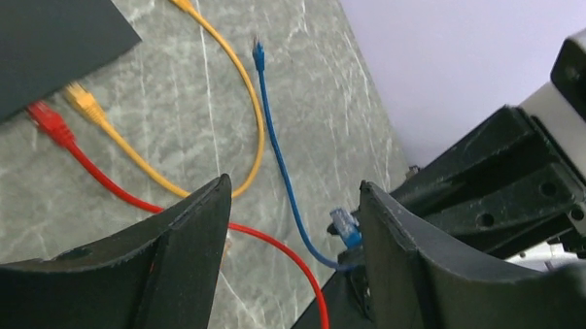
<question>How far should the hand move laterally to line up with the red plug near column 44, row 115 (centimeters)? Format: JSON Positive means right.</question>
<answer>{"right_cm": -17.2}</answer>
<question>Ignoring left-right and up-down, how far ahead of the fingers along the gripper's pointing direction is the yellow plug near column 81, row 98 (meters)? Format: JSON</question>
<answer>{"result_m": 0.115}</answer>
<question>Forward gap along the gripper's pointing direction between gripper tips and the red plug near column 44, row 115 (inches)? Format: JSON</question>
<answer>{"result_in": 3.5}</answer>
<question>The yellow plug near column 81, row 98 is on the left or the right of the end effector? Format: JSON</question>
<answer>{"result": "left"}</answer>
